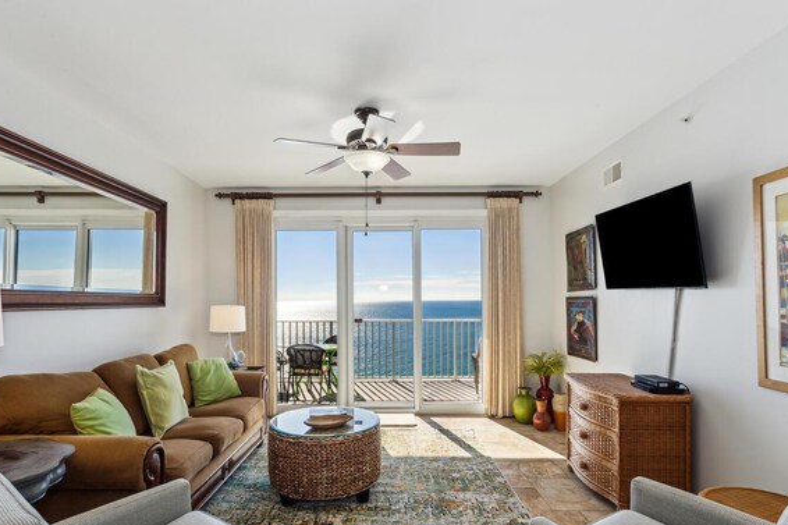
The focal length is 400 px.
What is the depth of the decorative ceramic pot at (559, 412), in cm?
401.2
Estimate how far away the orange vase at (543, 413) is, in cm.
408.6
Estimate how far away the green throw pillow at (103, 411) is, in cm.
217.4
